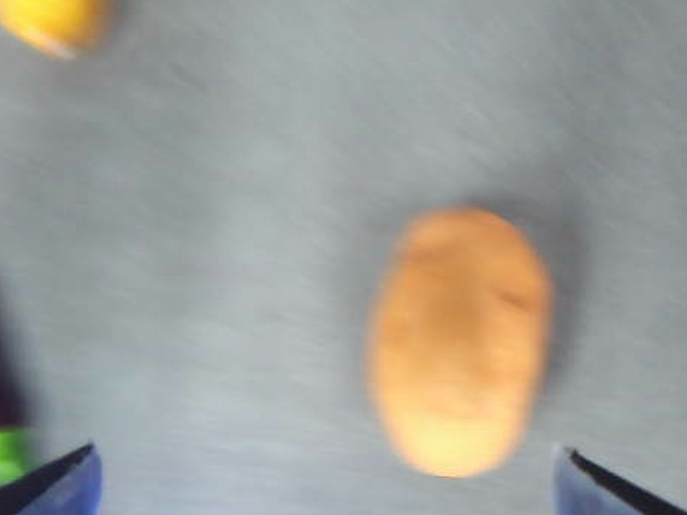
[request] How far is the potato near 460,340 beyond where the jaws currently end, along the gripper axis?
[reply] 8.5 cm.
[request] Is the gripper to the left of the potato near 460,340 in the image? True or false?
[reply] True.
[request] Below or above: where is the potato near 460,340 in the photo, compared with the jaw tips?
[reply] Above.
